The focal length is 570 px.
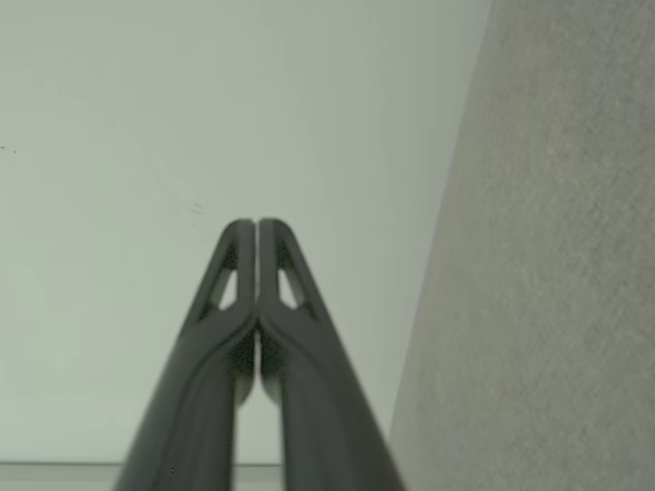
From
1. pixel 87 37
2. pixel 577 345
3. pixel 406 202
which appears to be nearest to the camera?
pixel 577 345

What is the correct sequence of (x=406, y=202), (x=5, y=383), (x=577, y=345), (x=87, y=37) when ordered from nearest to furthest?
(x=577, y=345) < (x=87, y=37) < (x=406, y=202) < (x=5, y=383)

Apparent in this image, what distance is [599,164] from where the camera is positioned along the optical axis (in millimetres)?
234

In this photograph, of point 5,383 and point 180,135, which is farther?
point 5,383

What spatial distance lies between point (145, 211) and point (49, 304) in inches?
8.07

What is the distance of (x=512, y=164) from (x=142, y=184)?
0.489m

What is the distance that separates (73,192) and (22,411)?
390 millimetres

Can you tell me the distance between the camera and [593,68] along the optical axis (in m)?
0.234

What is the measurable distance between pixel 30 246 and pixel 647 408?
2.315 ft

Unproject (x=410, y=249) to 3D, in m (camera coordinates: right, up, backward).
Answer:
(0.108, -0.003, -0.775)

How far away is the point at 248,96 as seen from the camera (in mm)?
617

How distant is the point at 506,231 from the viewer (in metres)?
0.321

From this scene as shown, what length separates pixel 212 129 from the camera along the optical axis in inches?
25.05

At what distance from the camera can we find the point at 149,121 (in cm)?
62.3

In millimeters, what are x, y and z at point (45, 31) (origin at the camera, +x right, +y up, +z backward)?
(-299, 228, -547)

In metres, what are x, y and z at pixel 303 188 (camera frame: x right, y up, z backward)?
(-0.031, 0.072, -0.699)

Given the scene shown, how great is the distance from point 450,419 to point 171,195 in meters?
0.427

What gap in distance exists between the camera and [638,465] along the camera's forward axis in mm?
220

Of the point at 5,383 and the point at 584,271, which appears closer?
the point at 584,271

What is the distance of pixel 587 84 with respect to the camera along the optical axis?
0.780 feet

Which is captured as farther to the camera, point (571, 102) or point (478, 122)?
point (478, 122)

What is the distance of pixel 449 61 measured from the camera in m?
0.615

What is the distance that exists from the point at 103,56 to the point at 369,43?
0.945 ft
